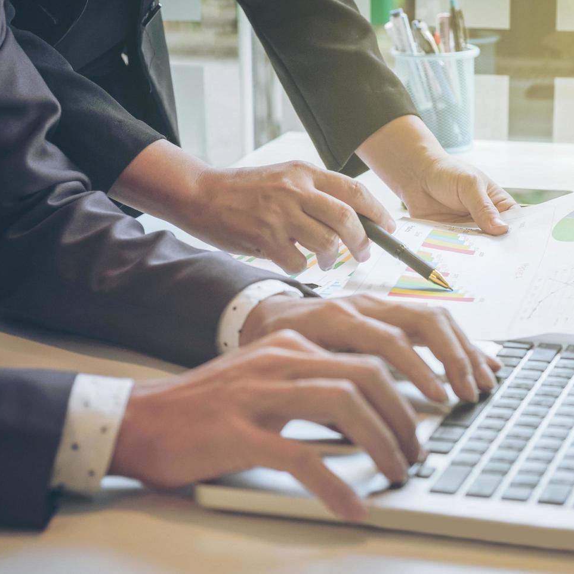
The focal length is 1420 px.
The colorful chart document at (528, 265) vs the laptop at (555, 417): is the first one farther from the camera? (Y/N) Y.
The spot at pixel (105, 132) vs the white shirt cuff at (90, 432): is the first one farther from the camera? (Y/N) Y.
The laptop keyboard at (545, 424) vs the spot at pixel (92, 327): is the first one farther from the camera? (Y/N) N.
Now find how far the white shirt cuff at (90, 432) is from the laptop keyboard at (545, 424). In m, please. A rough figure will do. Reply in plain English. The distance from the laptop keyboard at (545, 424) to the white shirt cuff at (90, 432) is 0.23 m.
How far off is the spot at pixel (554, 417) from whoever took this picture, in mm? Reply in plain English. Seen from the camera, the spot at pixel (554, 417) lies at a depth of 735 mm.
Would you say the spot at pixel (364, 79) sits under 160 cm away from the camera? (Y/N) Y.
